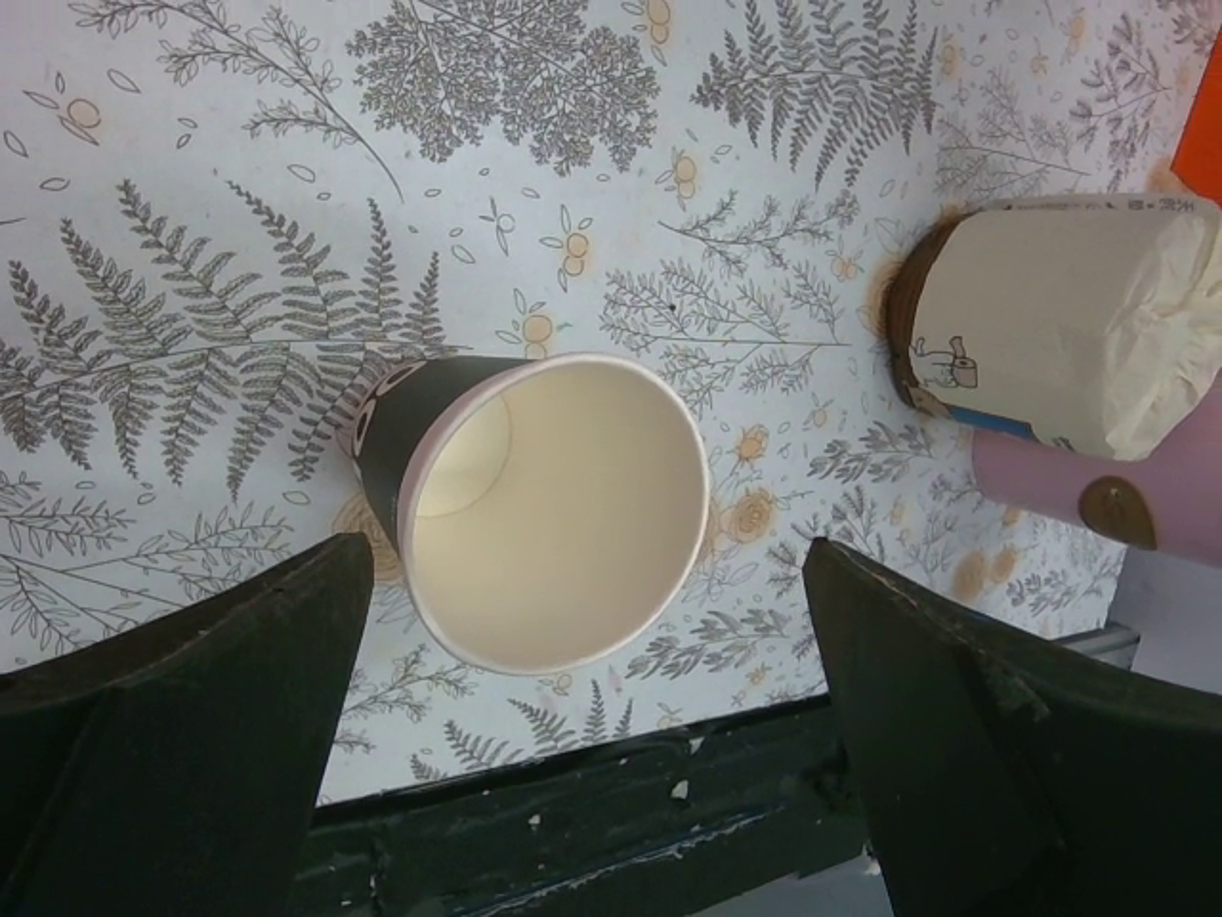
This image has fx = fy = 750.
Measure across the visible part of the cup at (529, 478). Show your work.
Physical size ≈ 8.2 cm
Edges: (528, 362), (533, 674)
Size in pixels = √((533 − 528)² + (674 − 362)²) = 312 px
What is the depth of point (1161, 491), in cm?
38.6
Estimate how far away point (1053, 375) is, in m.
0.33
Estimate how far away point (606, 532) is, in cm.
24.1
